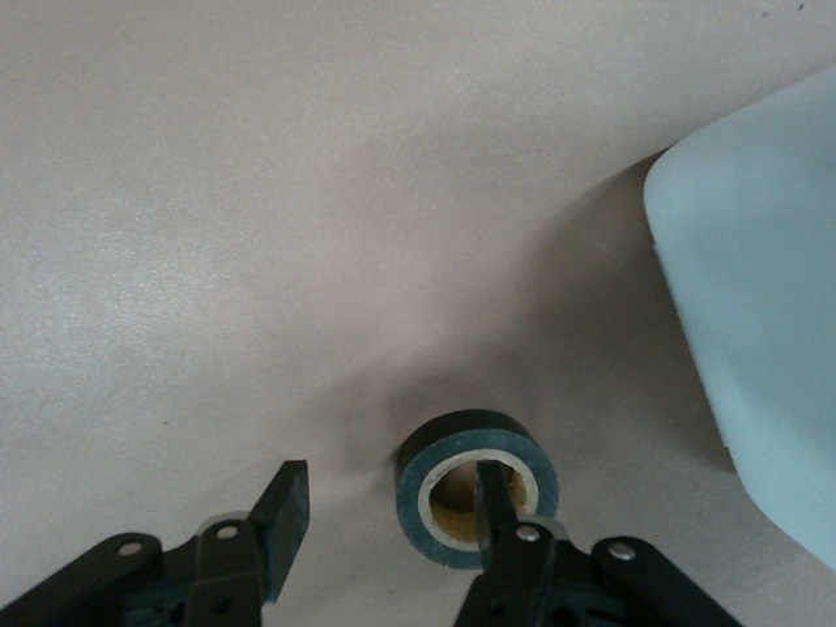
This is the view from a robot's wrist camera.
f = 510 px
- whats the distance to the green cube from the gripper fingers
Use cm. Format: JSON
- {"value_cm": null}
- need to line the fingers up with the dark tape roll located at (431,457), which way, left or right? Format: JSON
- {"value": "right"}
